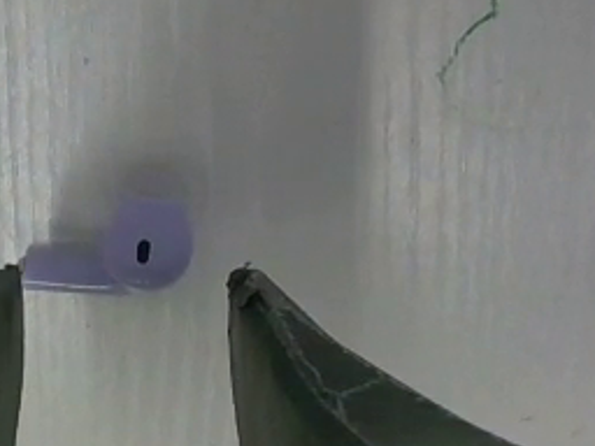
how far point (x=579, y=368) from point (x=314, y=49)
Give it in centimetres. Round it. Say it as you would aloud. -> seven centimetres
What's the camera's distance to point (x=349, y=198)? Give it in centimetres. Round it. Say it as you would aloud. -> sixteen centimetres
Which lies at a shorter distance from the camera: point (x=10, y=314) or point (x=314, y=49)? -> point (x=10, y=314)
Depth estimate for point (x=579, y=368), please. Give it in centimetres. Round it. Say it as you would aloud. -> seventeen centimetres
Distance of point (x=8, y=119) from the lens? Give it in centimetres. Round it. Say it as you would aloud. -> fifteen centimetres
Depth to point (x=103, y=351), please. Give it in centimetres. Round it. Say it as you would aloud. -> seventeen centimetres
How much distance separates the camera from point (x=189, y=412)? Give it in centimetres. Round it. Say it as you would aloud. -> seventeen centimetres
